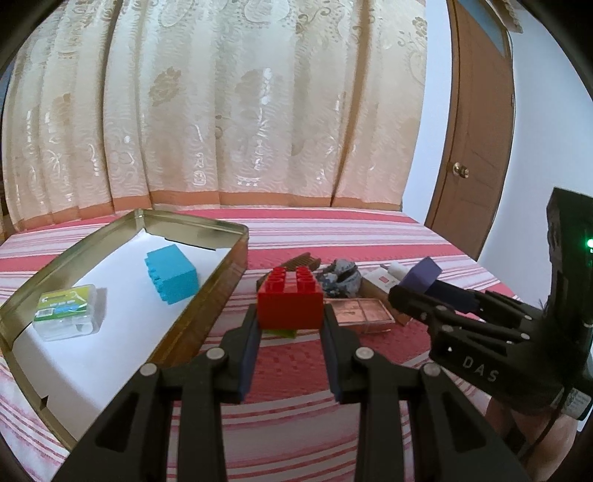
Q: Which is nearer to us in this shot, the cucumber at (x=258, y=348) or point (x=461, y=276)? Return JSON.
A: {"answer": null}
Q: Can the camera see the red studded plastic building brick right now? Return JSON.
A: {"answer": true}
Q: Please determine whether the turquoise studded cube is closer to the camera than point (x=269, y=393). Return JSON.
A: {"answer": false}
Q: How much distance separates the camera from the red-and-white striped cloth at (x=297, y=426)? I need it in centimetres. Return JSON.
A: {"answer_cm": 12.5}
